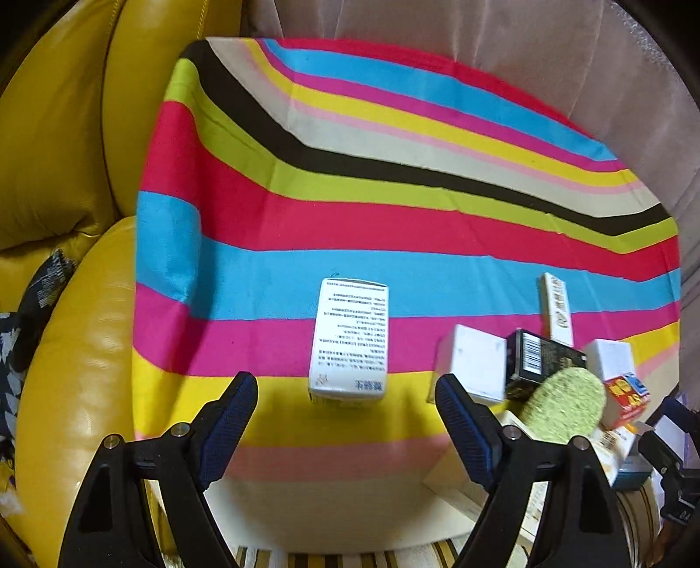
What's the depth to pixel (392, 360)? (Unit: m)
0.175 m

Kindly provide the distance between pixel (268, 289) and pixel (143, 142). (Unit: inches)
7.2 in

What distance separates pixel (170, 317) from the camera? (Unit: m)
0.136 m

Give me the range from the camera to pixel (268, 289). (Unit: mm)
193 mm

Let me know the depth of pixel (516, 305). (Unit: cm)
20.9 cm

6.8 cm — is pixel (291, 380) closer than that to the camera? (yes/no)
no

